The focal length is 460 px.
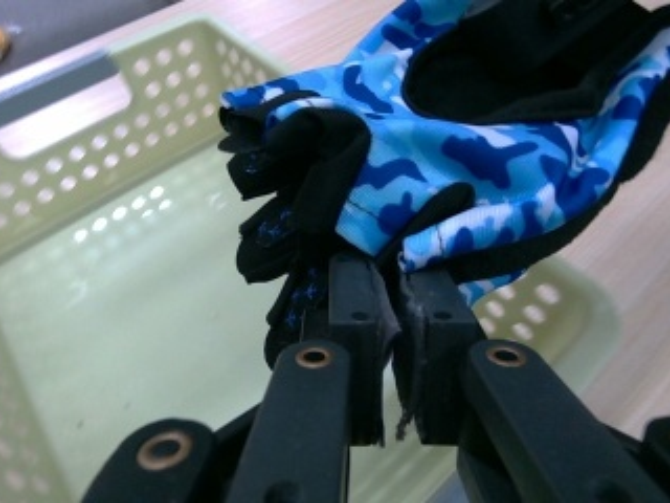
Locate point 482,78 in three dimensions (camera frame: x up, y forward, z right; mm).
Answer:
(48, 125, 41)

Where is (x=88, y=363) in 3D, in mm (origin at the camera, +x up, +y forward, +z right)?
(-59, 243, -130)

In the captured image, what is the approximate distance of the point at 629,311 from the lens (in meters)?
0.235

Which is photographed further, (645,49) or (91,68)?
(91,68)

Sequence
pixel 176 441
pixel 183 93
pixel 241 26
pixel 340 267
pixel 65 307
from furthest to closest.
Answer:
pixel 241 26
pixel 183 93
pixel 65 307
pixel 340 267
pixel 176 441

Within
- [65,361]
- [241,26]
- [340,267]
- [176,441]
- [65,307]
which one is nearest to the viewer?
[176,441]

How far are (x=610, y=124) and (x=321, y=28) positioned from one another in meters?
0.363

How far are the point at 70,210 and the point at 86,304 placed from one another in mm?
75

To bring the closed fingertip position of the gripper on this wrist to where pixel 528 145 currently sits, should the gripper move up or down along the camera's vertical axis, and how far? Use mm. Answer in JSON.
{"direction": "up", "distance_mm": 33}

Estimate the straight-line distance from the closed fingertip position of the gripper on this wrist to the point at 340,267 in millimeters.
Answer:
27

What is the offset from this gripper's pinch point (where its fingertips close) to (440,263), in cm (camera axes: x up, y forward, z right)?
(0.5, -2.4, 0.9)

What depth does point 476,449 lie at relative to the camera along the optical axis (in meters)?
0.065

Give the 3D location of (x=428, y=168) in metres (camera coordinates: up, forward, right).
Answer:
(0.020, 0.110, 0.023)

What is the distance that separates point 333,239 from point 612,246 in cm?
23.0

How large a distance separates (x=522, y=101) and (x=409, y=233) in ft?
0.184

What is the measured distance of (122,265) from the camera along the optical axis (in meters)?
0.279

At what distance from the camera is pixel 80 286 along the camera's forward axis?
27.2 centimetres

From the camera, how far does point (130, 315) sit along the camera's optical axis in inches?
10.16

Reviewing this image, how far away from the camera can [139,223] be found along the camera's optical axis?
29.7cm

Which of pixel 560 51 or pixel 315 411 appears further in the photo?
pixel 560 51

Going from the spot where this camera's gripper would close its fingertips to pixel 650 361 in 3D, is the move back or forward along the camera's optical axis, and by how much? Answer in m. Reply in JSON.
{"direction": "forward", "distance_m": 0.106}

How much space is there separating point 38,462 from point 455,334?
0.215 metres

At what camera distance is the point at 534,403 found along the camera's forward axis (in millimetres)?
53

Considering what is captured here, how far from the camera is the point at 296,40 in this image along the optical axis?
0.408 metres

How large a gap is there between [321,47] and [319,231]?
35.4cm

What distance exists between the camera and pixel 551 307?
0.574ft

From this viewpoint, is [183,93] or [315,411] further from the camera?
[183,93]
